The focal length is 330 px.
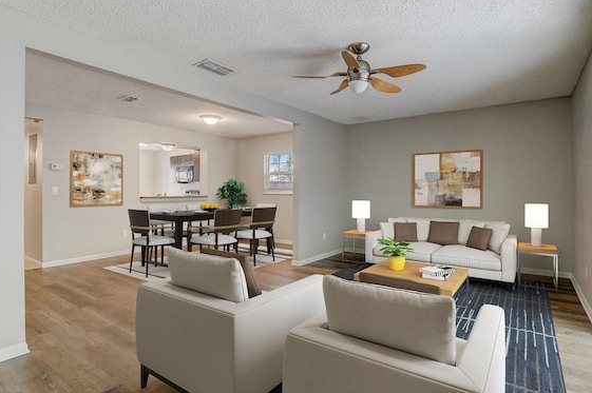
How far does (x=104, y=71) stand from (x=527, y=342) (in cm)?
432

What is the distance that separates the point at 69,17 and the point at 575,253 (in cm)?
604

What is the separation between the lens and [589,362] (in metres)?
2.28

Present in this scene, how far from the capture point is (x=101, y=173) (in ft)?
19.9

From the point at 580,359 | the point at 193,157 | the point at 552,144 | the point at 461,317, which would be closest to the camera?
the point at 580,359

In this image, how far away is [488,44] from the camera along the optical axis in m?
2.98

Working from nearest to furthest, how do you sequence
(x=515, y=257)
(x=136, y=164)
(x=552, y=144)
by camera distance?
(x=515, y=257)
(x=552, y=144)
(x=136, y=164)

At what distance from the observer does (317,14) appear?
8.32 feet

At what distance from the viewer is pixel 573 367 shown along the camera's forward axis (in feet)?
7.31

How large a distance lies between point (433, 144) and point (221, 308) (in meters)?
4.97

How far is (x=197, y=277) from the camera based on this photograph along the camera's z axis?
1876 mm

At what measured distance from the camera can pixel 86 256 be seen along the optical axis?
5775 millimetres

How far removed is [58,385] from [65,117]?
15.9 ft

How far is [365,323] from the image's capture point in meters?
1.28

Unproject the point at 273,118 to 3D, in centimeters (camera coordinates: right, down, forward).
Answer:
(-33, -117, 495)

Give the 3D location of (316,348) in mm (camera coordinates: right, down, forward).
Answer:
(82, 609, 1317)

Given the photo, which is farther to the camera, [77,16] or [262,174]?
[262,174]

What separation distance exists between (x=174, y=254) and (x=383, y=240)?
2.09 meters

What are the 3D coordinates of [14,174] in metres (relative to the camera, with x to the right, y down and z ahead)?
(-2.12, -0.17, 2.54)

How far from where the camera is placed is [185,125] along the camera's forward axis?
6.84 metres

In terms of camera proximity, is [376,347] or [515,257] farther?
[515,257]

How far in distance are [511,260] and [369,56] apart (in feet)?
9.53

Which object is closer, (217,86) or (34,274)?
(217,86)
